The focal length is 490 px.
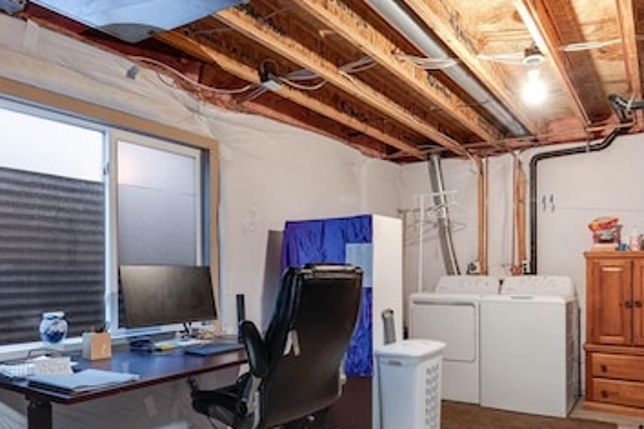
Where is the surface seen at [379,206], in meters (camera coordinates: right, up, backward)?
(0.64, 0.07, -5.14)

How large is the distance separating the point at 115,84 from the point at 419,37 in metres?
1.69

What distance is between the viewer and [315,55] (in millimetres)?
3040

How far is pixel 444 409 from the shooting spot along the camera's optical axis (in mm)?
3932

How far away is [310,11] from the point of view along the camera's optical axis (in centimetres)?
239

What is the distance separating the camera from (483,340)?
4.03m

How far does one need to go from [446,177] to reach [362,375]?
2.68 m

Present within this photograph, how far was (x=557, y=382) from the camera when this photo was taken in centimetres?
359

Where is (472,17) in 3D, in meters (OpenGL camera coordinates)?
(0.84, 1.06, -2.69)

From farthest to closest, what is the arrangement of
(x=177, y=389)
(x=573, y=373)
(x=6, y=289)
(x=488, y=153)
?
(x=488, y=153), (x=573, y=373), (x=177, y=389), (x=6, y=289)

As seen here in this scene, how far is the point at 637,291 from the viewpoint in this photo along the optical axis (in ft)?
11.8

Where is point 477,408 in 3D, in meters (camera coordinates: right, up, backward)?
(1.37, -1.70, -3.93)

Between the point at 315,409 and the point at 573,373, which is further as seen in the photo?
the point at 573,373

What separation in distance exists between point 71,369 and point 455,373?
10.1ft

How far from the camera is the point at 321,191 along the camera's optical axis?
4413 mm

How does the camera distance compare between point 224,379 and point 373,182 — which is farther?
point 373,182

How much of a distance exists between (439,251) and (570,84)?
2447 millimetres

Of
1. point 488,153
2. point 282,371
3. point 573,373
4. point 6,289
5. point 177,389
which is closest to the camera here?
point 282,371

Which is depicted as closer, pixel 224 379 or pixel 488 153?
pixel 224 379

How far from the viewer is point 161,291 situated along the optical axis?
290cm

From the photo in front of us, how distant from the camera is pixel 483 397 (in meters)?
3.98

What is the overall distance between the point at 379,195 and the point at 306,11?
9.36ft

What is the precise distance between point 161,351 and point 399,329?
1.62 m
